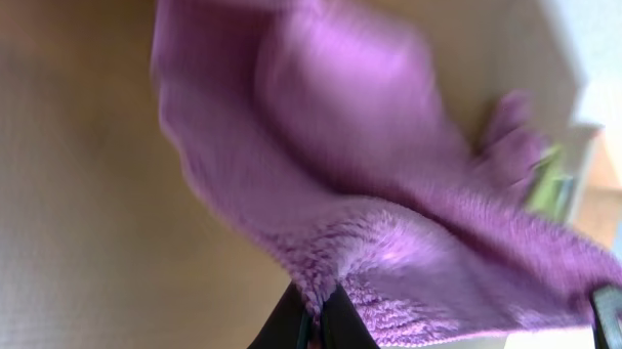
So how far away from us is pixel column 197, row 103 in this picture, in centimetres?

19.4 cm

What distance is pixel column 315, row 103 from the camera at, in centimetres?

23.3 cm

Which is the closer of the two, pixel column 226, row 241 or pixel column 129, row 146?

pixel column 129, row 146

